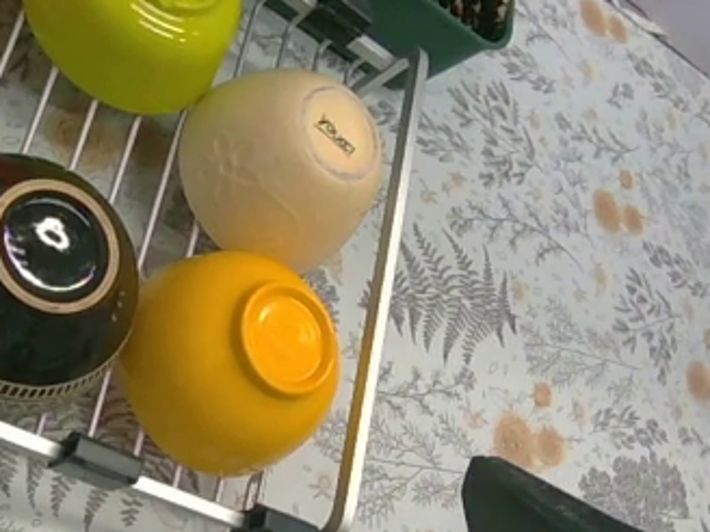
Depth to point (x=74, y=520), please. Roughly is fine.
38 cm

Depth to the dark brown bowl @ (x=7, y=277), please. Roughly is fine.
29 cm

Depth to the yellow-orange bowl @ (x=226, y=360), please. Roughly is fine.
36 cm

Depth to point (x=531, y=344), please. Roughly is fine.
66 cm

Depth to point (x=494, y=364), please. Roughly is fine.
63 cm

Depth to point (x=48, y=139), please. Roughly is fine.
44 cm

